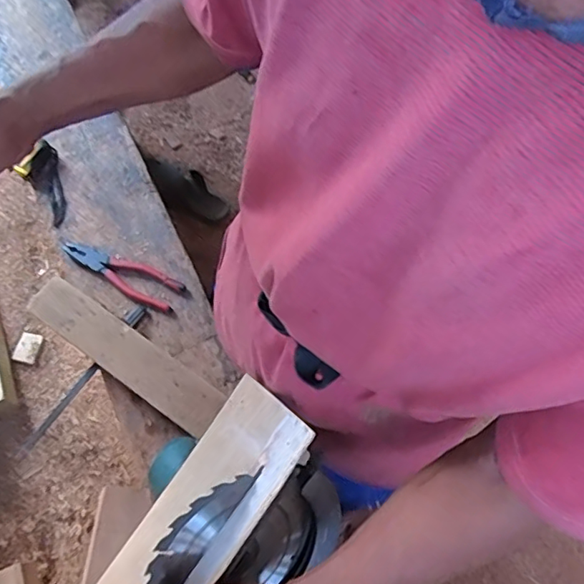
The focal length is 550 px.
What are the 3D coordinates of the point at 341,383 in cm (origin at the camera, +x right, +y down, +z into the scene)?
(4.3, 8.1, 48.1)

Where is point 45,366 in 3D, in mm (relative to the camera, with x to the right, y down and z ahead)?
(-406, 122, 899)

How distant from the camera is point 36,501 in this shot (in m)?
0.808

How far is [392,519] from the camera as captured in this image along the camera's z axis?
43.4 centimetres

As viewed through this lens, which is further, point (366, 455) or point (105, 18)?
point (105, 18)

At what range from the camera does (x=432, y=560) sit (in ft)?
1.328

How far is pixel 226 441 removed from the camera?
54.7 cm

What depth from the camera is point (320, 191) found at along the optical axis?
34.3cm

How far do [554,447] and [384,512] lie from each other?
0.173m

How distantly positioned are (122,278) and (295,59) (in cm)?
58.1

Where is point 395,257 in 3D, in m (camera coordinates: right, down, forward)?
(0.058, -0.020, 0.307)

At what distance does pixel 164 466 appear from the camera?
2.079 ft

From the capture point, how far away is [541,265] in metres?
0.238

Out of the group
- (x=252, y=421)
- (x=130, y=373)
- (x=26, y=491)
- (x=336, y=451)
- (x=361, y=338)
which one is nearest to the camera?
(x=361, y=338)

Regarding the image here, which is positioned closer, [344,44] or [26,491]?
[344,44]

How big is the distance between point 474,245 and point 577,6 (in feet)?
0.345

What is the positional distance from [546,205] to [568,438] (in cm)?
15.4

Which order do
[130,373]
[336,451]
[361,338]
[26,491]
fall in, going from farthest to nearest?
[26,491] → [130,373] → [336,451] → [361,338]

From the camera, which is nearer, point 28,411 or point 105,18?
point 28,411

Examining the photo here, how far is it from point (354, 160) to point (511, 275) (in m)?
0.104

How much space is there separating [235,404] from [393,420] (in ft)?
0.534

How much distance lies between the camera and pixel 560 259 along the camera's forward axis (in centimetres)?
23.1

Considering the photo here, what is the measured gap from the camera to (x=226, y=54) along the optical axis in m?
0.436
